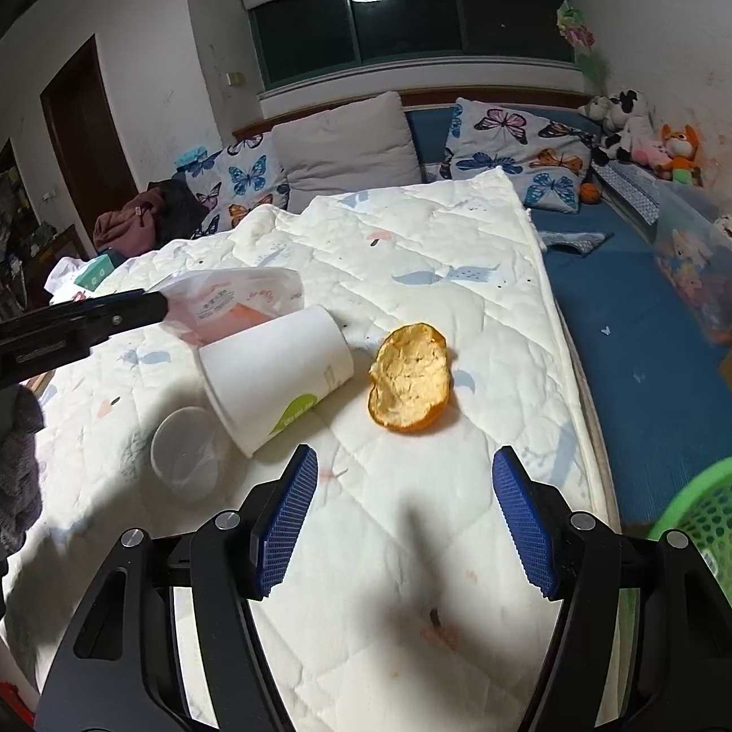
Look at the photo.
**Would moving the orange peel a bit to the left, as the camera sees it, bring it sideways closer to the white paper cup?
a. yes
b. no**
a.

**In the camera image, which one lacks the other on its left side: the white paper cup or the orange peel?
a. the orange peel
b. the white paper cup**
b.

